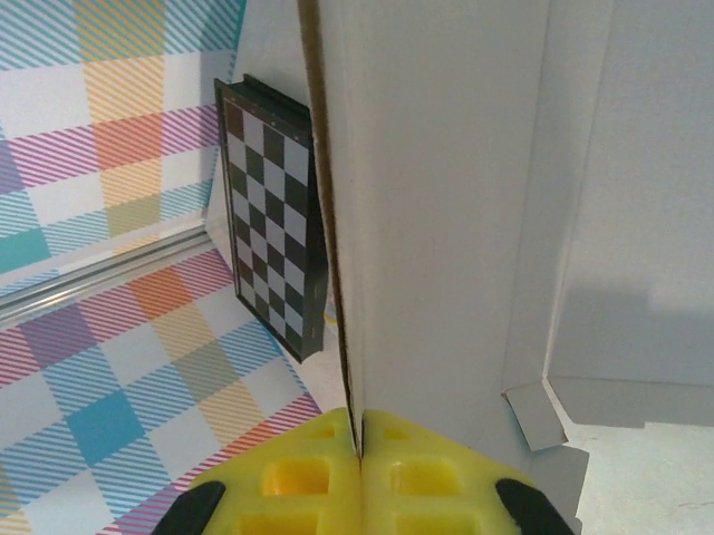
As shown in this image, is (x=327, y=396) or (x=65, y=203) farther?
(x=327, y=396)

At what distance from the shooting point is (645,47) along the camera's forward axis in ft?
0.650

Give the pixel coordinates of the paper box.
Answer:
(446, 201)

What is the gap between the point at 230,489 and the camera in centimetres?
6.2

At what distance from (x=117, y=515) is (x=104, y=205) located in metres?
0.462

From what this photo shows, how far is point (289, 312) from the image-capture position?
0.605m

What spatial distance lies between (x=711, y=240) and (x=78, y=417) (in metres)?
0.805

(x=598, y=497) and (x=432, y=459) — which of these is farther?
(x=598, y=497)

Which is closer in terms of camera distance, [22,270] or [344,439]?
[344,439]

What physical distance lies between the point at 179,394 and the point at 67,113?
470 mm

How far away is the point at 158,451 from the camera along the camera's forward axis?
2.293 feet

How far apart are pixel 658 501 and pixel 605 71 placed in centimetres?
32.2

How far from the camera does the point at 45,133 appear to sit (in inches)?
19.65

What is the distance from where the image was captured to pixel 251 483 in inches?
2.52

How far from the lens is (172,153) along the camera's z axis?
2.133 ft

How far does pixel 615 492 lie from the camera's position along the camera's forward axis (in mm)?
361

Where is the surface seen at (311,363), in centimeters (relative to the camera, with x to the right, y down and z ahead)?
(-6.5, 15.5, 71.7)

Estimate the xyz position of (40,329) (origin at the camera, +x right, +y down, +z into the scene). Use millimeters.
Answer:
(-516, 100, 720)
